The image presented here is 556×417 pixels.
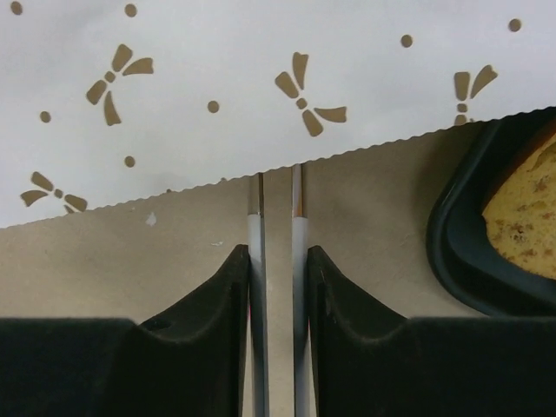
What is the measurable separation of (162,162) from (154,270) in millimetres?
123

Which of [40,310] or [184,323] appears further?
[40,310]

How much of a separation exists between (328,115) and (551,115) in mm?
141

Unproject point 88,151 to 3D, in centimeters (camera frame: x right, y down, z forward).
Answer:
(-5.1, -1.5, 10.1)

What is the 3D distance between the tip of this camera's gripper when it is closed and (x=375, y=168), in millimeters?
72

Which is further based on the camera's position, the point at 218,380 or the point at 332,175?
the point at 332,175

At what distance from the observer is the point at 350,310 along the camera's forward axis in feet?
0.271

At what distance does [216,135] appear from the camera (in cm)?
9.6

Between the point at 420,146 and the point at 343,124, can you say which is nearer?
the point at 343,124

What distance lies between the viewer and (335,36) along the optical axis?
0.089 meters

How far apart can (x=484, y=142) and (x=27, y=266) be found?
0.243 meters

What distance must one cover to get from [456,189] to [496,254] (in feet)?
0.174

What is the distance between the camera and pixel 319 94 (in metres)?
0.091

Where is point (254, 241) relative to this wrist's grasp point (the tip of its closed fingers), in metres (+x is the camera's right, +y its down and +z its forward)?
(-0.010, -0.005, -0.003)

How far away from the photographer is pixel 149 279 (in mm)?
207

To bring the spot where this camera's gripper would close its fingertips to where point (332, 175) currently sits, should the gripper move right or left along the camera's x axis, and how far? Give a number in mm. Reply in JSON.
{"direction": "right", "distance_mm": 26}

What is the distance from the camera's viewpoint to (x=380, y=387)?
0.050m

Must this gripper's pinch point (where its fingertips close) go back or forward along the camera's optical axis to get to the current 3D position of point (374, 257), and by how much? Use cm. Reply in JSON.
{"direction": "forward", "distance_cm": 4.9}

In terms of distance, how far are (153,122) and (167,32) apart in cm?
2.2

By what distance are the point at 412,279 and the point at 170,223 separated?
0.132 m

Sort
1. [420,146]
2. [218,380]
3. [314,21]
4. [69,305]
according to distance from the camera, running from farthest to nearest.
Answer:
[69,305]
[420,146]
[314,21]
[218,380]

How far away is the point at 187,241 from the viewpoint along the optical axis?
0.201m

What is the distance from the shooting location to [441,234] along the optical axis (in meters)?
0.172

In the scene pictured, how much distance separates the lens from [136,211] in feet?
0.653

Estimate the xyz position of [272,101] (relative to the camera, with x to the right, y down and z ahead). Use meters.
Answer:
(-0.001, -0.026, 0.093)

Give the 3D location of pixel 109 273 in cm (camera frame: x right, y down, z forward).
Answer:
(-9.3, 3.6, 20.8)

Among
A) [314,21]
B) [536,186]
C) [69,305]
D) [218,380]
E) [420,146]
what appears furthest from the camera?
[69,305]
